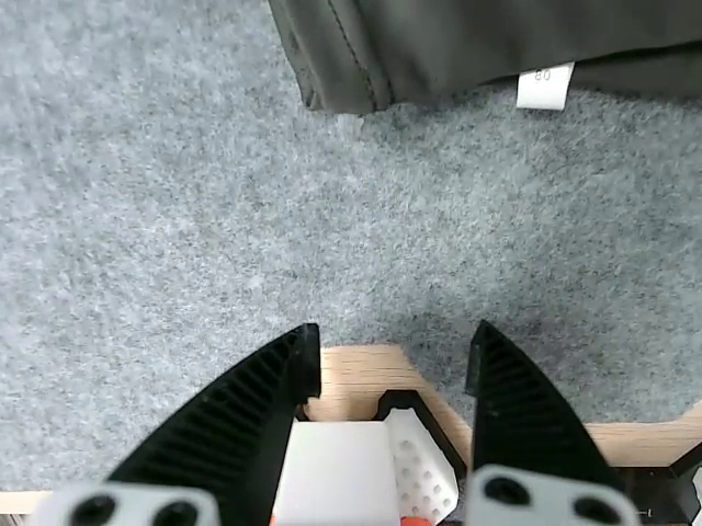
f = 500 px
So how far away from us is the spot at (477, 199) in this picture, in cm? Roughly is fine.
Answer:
18 cm
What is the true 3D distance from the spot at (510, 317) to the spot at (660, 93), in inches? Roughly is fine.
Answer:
4 in
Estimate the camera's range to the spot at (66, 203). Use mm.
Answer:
180 mm
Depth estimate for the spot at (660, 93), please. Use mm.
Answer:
156 mm
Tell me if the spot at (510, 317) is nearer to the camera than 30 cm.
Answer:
yes
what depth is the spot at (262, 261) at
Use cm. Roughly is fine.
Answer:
19 cm
